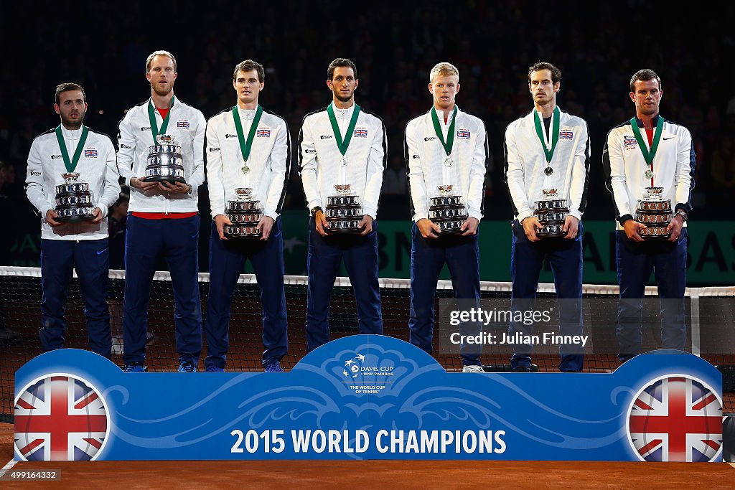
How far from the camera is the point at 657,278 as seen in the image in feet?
45.3

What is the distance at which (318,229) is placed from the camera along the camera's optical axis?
43.3ft

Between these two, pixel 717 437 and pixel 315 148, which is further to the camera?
pixel 315 148

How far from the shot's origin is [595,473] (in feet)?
36.6

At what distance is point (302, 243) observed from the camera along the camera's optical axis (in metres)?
24.4

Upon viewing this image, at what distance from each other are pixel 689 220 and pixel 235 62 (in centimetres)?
956

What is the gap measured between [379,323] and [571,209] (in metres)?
1.64

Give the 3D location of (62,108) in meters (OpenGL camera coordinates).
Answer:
(-2.34, 1.05, -13.95)

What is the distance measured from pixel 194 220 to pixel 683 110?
1420cm

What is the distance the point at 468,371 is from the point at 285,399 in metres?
1.81

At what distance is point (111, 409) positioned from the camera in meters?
11.0

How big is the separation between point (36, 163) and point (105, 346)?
5.13 feet

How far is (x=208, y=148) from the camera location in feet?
43.8

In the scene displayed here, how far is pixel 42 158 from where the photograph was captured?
1395 centimetres

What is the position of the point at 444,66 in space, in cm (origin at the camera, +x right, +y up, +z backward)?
(57, 131, -1338)

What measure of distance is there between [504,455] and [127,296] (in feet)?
11.4

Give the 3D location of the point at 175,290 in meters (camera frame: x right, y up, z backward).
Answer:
(-1.40, -0.33, -13.26)

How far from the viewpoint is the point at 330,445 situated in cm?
1098

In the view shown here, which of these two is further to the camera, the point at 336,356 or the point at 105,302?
the point at 105,302

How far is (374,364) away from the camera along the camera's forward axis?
36.1 feet

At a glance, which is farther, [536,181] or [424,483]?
[536,181]
